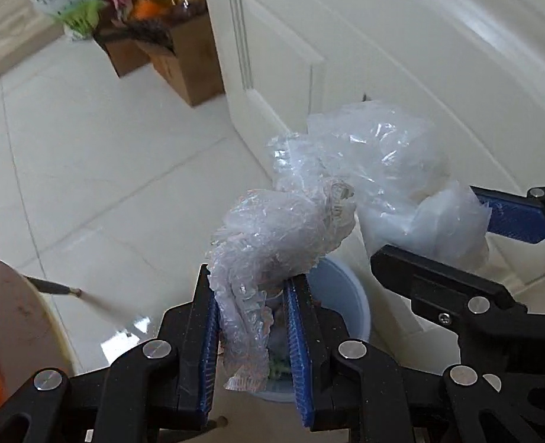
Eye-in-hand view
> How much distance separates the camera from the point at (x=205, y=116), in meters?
Close to 0.941 m.
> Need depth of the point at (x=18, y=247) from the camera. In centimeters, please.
81.2 cm from the camera.
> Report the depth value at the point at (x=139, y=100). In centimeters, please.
Depth: 98.4 cm.
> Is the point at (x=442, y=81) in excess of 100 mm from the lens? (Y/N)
Y
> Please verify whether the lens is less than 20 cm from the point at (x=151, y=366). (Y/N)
Y
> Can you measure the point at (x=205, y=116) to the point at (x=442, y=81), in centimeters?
Close to 78.3 cm.
